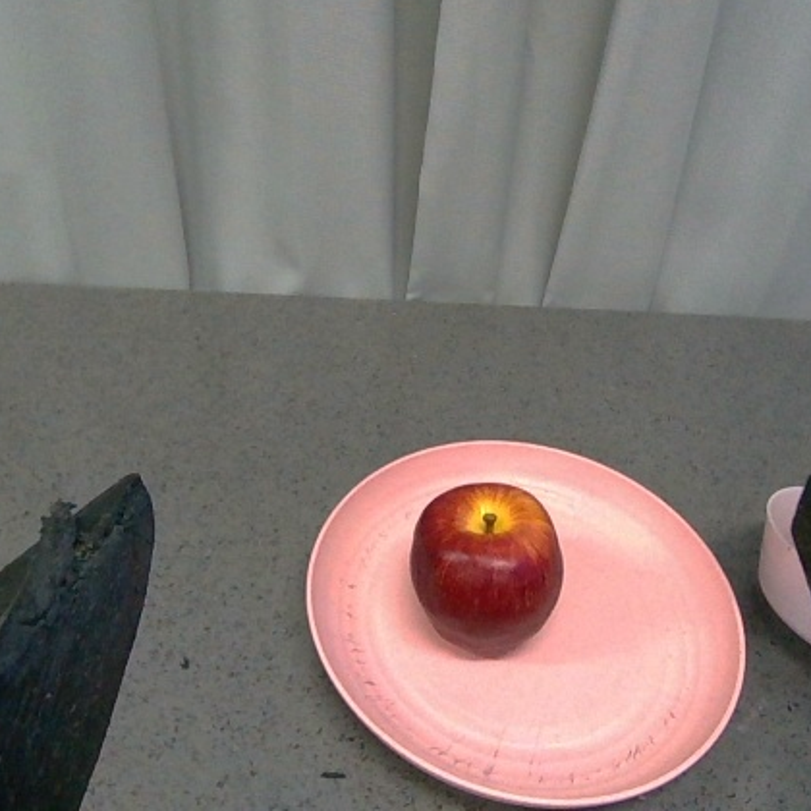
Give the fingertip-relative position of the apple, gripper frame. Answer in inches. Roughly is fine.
1 in to the right, then 8 in down, then 8 in forward

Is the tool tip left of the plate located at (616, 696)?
yep

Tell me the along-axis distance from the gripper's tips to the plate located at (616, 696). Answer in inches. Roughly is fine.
7 in

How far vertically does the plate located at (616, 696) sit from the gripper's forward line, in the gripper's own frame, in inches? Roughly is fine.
11 in down

